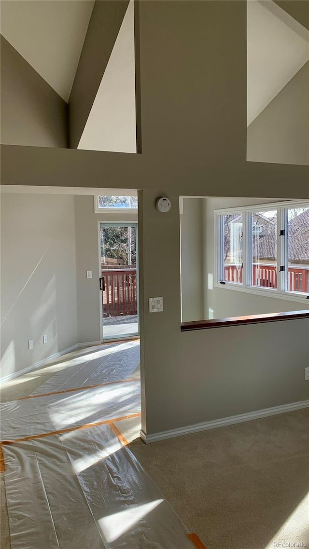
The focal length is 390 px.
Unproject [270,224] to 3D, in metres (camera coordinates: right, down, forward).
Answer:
(1.59, -0.69, 5.29)

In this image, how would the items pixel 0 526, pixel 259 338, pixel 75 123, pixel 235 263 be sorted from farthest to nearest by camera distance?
pixel 235 263, pixel 75 123, pixel 259 338, pixel 0 526

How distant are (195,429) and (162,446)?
35 cm

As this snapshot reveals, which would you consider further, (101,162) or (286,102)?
(286,102)

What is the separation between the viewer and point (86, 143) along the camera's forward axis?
15.3 ft

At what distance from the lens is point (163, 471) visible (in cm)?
270

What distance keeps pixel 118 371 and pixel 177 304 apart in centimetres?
195

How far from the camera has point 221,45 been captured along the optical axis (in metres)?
3.16

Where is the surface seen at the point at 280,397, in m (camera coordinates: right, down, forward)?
(1.17, 1.15, 3.59)

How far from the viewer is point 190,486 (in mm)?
2531

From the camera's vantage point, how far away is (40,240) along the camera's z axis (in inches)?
195

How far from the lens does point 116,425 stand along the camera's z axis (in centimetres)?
338

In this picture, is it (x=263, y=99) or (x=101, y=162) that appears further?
(x=263, y=99)

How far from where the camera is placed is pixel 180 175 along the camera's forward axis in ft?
10.2

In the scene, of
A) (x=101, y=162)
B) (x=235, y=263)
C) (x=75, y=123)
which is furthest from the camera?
(x=235, y=263)

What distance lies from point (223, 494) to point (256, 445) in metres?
0.67

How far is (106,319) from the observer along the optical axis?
20.4 ft

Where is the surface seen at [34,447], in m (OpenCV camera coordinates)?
(-0.94, 1.36, 3.01)

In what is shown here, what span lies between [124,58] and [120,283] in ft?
11.3

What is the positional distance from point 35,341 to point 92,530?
3.07 m

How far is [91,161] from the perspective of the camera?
2.82 meters

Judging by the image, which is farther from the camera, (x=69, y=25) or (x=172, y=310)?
(x=69, y=25)

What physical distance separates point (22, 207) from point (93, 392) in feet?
7.58
